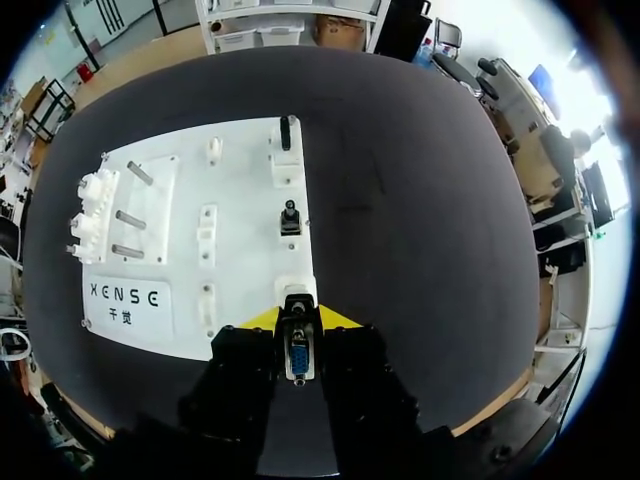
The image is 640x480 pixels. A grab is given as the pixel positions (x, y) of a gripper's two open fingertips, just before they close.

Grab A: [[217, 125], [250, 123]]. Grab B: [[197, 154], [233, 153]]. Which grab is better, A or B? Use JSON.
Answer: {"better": "B", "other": "misses"}

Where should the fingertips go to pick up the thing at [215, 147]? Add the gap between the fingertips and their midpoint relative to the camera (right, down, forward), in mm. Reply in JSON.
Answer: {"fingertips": [[202, 149], [231, 151]], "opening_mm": 36, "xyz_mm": [-98, -89, 197]}

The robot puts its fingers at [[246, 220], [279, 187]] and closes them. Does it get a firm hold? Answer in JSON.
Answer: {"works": false, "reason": "misses"}

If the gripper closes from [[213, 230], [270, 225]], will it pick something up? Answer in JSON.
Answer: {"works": false, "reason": "misses"}

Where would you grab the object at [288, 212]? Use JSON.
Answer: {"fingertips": [[268, 224], [313, 223]]}

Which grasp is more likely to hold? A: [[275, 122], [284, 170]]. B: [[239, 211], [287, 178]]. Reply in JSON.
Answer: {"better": "A", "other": "finger_hits_object"}

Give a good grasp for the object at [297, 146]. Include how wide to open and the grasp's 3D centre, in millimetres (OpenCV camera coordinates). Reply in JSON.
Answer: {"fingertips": [[261, 149], [308, 143]], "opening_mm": 43, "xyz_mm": [-22, -81, 182]}

